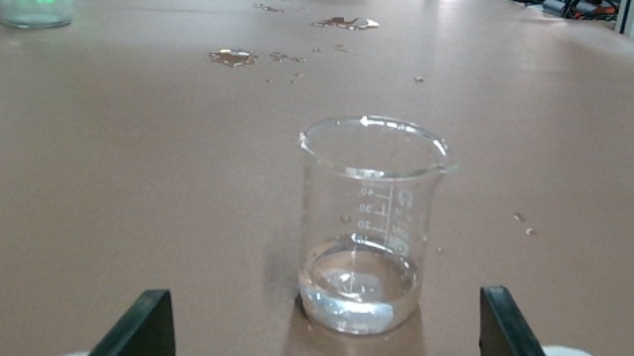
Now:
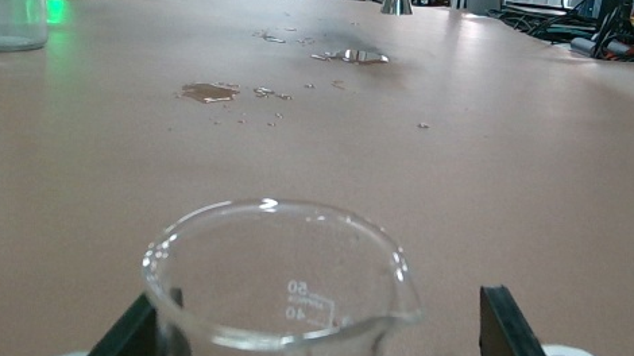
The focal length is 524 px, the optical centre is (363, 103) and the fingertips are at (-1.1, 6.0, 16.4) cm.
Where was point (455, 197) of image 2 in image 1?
[452, 131]
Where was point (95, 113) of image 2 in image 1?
[146, 78]
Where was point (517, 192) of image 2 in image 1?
[501, 127]
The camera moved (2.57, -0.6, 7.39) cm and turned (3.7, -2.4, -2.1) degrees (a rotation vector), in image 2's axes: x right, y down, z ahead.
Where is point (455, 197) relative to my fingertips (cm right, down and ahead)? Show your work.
Match in image 1: (452, 131)
Lens distortion: small
With the camera's turn undone = (452, 131) rotated by (-3.7, 2.4, 2.1) degrees = (474, 169)
Disparity in y = 169 - 197 = -28 px
Pixels from centre = 169 - 103 = 66 px
Depth = (focal length * move down - pixels from centre * move ahead) / disparity = (524 * (-0.6) - 66 * 7.39) / (-28) = (-314.4 - 487.74) / (-28) = -802.14 / (-28) = 28.6 cm
Right of the camera = (x - centre x) * depth / focal length = (455 - 363) * 28.6 / 524 = 5.0 cm
Down from the camera = (y - centre y) * depth / focal length = (197 - 103) * 28.6 / 524 = 5.1 cm
From the fingertips = (right, down, depth) - fingertips = (5.0, 5.1, 28.6) - (-1.1, 6.0, 16.4) = (6.1, -0.9, 12.2) cm
Would closing now pinch that exact spot? no
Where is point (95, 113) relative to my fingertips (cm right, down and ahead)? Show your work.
Match in image 1: (146, 78)
Lens distortion: small
With the camera's turn undone = (146, 78) rotated by (-3.7, 2.4, 2.1) degrees = (172, 105)
Disparity in x = 172 - 95 = 77 px
Pixels from centre = 172 - 363 = -191 px
Depth = (focal length * move right - pixels from centre * move ahead) / disparity = (524 * 2.57 - (-191) * 7.39) / 77 = (1346.68 - (-1411.49)) / 77 = 2758.17 / 77 = 35.8 cm
Right of the camera: about -18.5 cm
Down from the camera: about 0.7 cm
From the fingertips = (right, down, depth) - fingertips = (-18.5, 0.7, 35.8) - (-1.1, 6.0, 16.4) = (-17.4, -5.3, 19.4) cm
Would closing now pinch that exact spot? no
